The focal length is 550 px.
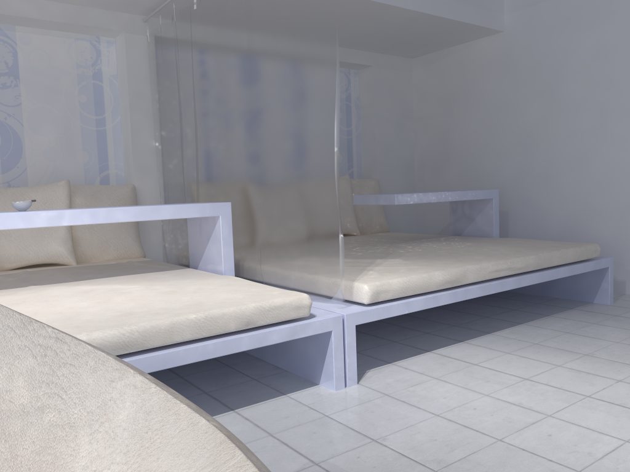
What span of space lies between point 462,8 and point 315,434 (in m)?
3.43

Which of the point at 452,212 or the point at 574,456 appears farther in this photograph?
the point at 452,212

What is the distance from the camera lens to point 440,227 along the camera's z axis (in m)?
5.05

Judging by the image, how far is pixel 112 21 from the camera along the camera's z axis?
3.54 metres

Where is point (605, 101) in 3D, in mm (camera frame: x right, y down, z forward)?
(2005, -933, 3770)

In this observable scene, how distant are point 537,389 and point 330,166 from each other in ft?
3.83

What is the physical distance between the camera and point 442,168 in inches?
196

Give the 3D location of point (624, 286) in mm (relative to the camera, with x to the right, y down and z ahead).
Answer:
(2135, 350, 3767)

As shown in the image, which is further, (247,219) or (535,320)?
(535,320)

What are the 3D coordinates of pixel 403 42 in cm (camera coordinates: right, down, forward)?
(75, -162, 457)

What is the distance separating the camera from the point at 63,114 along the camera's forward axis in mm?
3569

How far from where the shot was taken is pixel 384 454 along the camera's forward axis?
1.63 m

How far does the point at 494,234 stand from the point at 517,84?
1241 mm

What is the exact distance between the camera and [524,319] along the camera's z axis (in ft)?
10.4

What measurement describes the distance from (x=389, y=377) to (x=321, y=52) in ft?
4.46

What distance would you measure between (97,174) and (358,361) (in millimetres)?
2294

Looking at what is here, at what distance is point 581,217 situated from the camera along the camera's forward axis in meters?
3.97

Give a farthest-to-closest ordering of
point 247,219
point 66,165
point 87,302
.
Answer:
1. point 66,165
2. point 247,219
3. point 87,302

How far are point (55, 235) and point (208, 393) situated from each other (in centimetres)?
161

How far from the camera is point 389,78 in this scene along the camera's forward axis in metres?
5.00

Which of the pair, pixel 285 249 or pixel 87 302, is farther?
pixel 285 249

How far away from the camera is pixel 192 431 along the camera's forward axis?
0.73m

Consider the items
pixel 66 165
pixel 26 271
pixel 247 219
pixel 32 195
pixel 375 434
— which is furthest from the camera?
pixel 66 165
